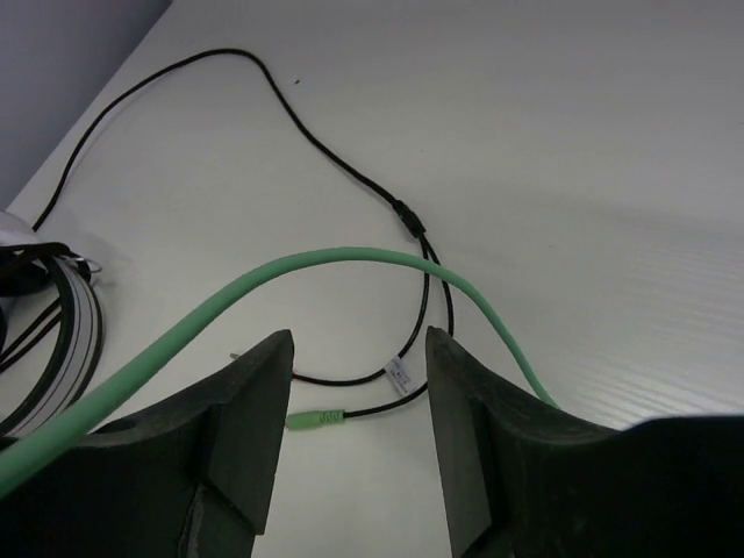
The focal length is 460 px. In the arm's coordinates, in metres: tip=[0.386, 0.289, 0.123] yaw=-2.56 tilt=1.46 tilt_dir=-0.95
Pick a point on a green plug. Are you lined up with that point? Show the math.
Green plug: pixel (310, 419)
Spot straight below the gripper: (434, 421)
Offset right in the picture ≈ -0.066 m
Offset up in the picture ≈ 0.007 m
Picture right, in the arm's axes = (cos(yaw), sin(yaw)) = (cos(-2.56), sin(-2.56)) = (-0.836, -0.549)
Picture up, in the arm's axes = (-sin(yaw), cos(yaw)) = (0.549, -0.836)
Move = offset right × picture right + offset up × picture up = -0.066 × (-0.836, -0.549) + 0.007 × (0.549, -0.836) = (0.059, 0.030) m
Goal = tip + move = (0.386, 0.289) + (0.059, 0.030) = (0.445, 0.319) m
Distance to move = √(0.059² + 0.030²) = 0.066 m
Lined up (within 0.02 m)? 0.066 ≥ 0.02, so no
